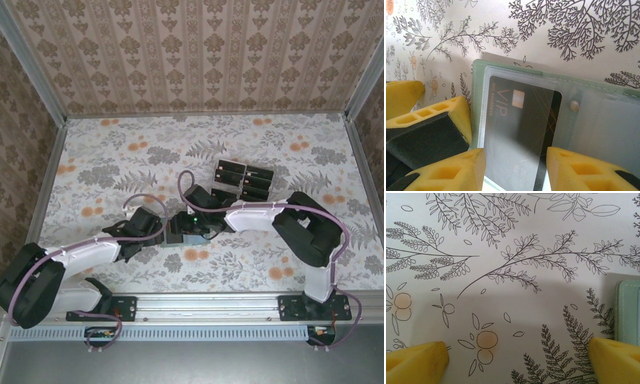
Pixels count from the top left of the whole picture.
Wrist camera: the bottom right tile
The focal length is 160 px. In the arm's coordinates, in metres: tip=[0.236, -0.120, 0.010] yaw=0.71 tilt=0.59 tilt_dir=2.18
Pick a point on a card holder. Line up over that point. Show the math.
Card holder: pixel (627, 312)
Going straight down, the gripper lands at: (517, 345)
Offset right in the picture: about 0.065 m
Offset up in the picture: about 0.019 m
Picture right, in the arm's axes = (cos(yaw), sin(yaw)) = (cos(0.71), sin(0.71)) = (0.758, 0.652)
Picture up, in the arm's axes = (-sin(yaw), cos(yaw)) = (-0.652, 0.758)
Move = offset right * picture right + offset up * picture up = 0.065 * (0.758, 0.652) + 0.019 * (-0.652, 0.758) = (0.037, 0.057) m
Target = tip + move = (0.236, -0.120) + (0.037, 0.057) = (0.273, -0.063) m
Distance to move = sqrt(0.037^2 + 0.057^2) = 0.068 m
Already lined up (within 0.02 m)? 0.068 >= 0.02, so no
